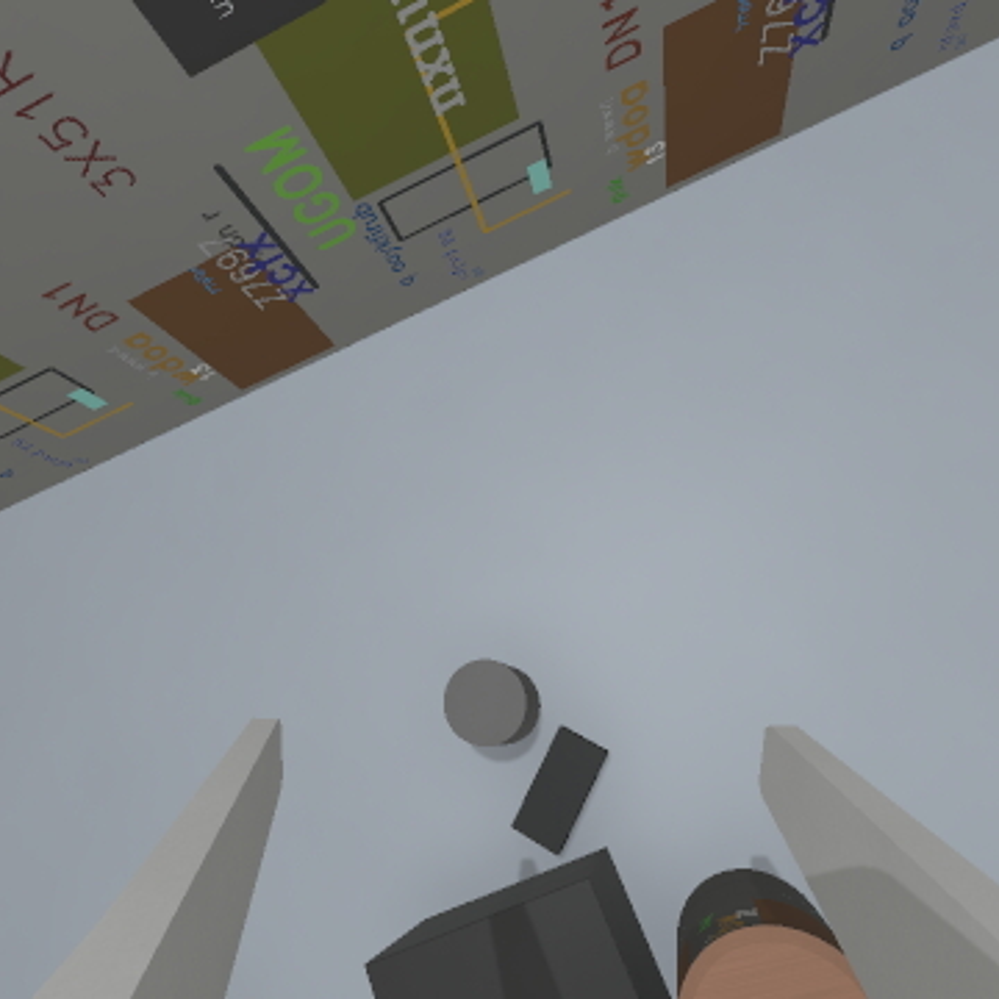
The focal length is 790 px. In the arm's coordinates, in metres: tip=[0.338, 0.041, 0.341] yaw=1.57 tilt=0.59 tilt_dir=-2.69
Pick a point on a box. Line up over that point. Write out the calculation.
Box: at (528, 944)
Where the gripper would land: (618, 736)
Error right in the image ~ -0.033 m
Error up in the image ~ -0.078 m
Image right, in the arm's axes = (cos(yaw), sin(yaw)) = (cos(1.57), sin(1.57)) = (0.001, 1.000)
Image up, in the arm's axes = (-sin(yaw), cos(yaw)) = (-1.000, 0.001)
Move = error right * image right + error up * image up = -0.033 * (0.001, 1.000) + (-0.078) * (-1.000, 0.001) = (0.078, -0.033) m
New position = tip + move = (0.338, 0.041) + (0.078, -0.033) = (0.416, 0.008) m
Distance to move = sqrt(0.078**2 + (-0.033)**2) = 0.085 m
Lined up before the move (within 0.02 m)? 0.085 >= 0.02, so no
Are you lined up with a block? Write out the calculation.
Block: at (559, 789)
Where the gripper would land: (618, 736)
Error right in the image ~ -0.029 m
Error up in the image ~ -0.025 m
Image right, in the arm's axes = (cos(yaw), sin(yaw)) = (cos(1.57), sin(1.57)) = (0.001, 1.000)
Image up, in the arm's axes = (-sin(yaw), cos(yaw)) = (-1.000, 0.001)
Move = error right * image right + error up * image up = -0.029 * (0.001, 1.000) + (-0.025) * (-1.000, 0.001) = (0.025, -0.029) m
New position = tip + move = (0.338, 0.041) + (0.025, -0.029) = (0.363, 0.012) m
Distance to move = sqrt(0.025**2 + (-0.029)**2) = 0.038 m
Lined up (within 0.02 m)? 0.038 >= 0.02, so no
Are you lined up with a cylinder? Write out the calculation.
Cylinder: at (492, 703)
Where the gripper would land: (618, 736)
Error right in the image ~ -0.056 m
Error up in the image ~ 0.015 m
Image right, in the arm's axes = (cos(yaw), sin(yaw)) = (cos(1.57), sin(1.57)) = (0.001, 1.000)
Image up, in the arm's axes = (-sin(yaw), cos(yaw)) = (-1.000, 0.001)
Move = error right * image right + error up * image up = -0.056 * (0.001, 1.000) + 0.015 * (-1.000, 0.001) = (-0.015, -0.056) m
New position = tip + move = (0.338, 0.041) + (-0.015, -0.056) = (0.323, -0.015) m
Distance to move = sqrt((-0.015)**2 + (-0.056)**2) = 0.058 m
Lined up (within 0.02 m)? 0.058 >= 0.02, so no
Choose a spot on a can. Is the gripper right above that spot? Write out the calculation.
Can: at (758, 942)
Where the gripper would land: (618, 736)
Error right in the image ~ 0.049 m
Error up in the image ~ -0.062 m
Image right, in the arm's axes = (cos(yaw), sin(yaw)) = (cos(1.57), sin(1.57)) = (0.001, 1.000)
Image up, in the arm's axes = (-sin(yaw), cos(yaw)) = (-1.000, 0.001)
Move = error right * image right + error up * image up = 0.049 * (0.001, 1.000) + (-0.062) * (-1.000, 0.001) = (0.062, 0.049) m
New position = tip + move = (0.338, 0.041) + (0.062, 0.049) = (0.400, 0.090) m
Distance to move = sqrt(0.062**2 + 0.049**2) = 0.079 m
Lined up (within 0.02 m)? 0.079 >= 0.02, so no
